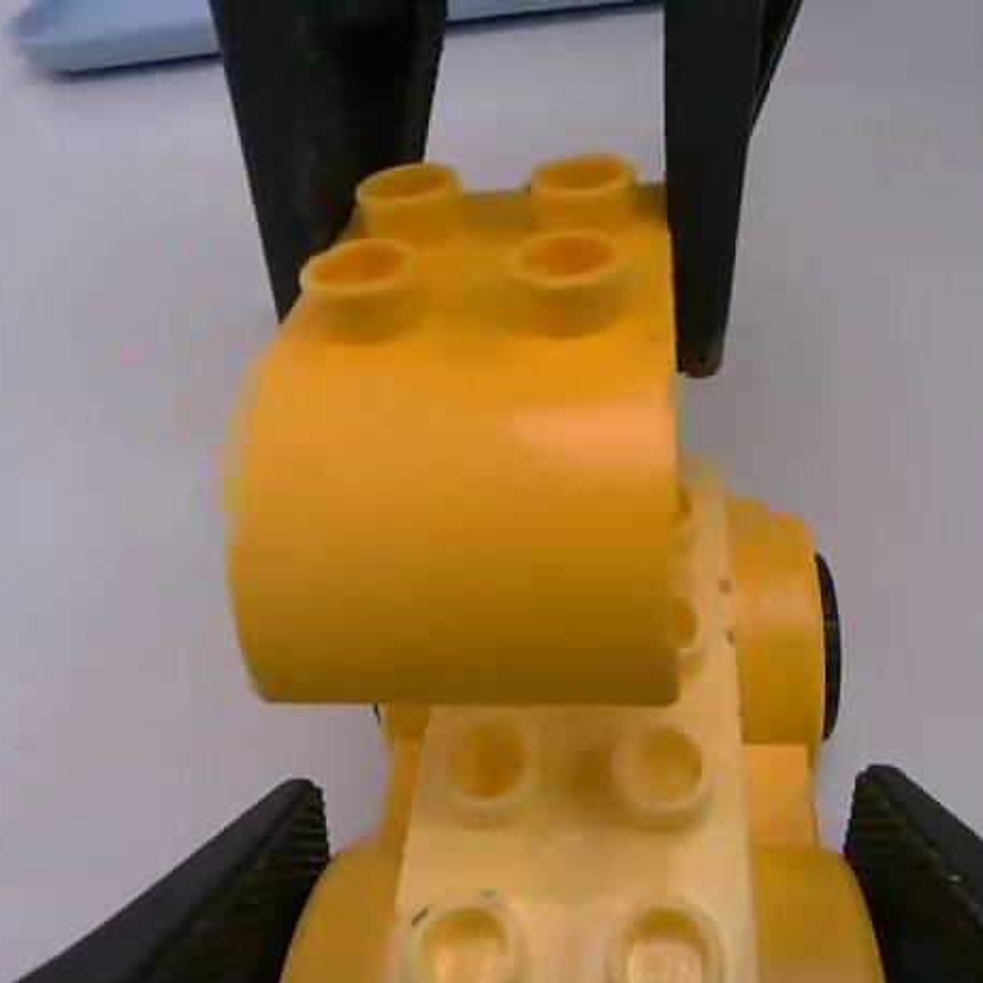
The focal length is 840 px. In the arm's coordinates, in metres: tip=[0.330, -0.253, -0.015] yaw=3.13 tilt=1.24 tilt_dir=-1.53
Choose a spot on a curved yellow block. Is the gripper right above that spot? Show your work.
Curved yellow block: pixel (453, 525)
Spot straight below the gripper: (587, 821)
Error right in the image: about -0.001 m
Error up in the image: about -0.003 m
Image right, in the arm's axes = (cos(yaw), sin(yaw)) = (cos(3.13), sin(3.13)) = (-1.000, 0.012)
Image up, in the arm's axes = (-sin(yaw), cos(yaw)) = (-0.012, -1.000)
Move = error right * image right + error up * image up = -0.001 * (-1.000, 0.012) + (-0.003) * (-0.012, -1.000) = (0.001, 0.003) m
Target = tip + move = (0.330, -0.253) + (0.001, 0.003) = (0.331, -0.250) m
Length of the move = sqrt(0.001^2 + 0.003^2) = 0.003 m
Lined up (within 0.02 m)? 0.003 < 0.02, so yes
